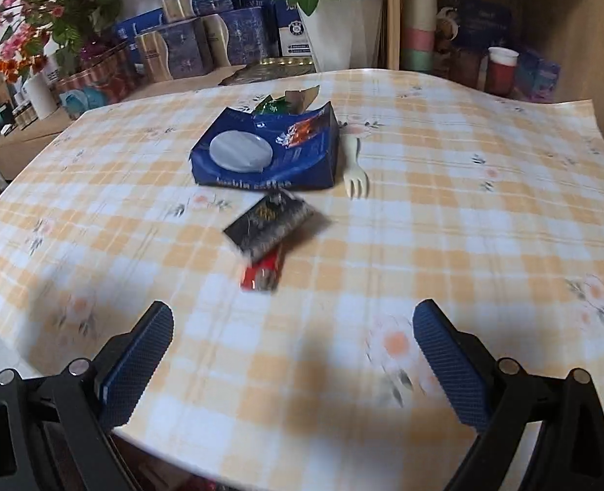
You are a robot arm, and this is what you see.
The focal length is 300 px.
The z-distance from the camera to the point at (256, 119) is 36 cm.
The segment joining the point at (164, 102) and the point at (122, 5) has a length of 71 cm.
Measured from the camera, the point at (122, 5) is 68 cm away.
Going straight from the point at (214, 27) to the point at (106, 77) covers 33 cm.
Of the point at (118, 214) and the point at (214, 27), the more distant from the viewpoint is the point at (214, 27).
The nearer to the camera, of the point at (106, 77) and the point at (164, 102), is the point at (164, 102).
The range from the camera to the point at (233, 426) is 16 cm.
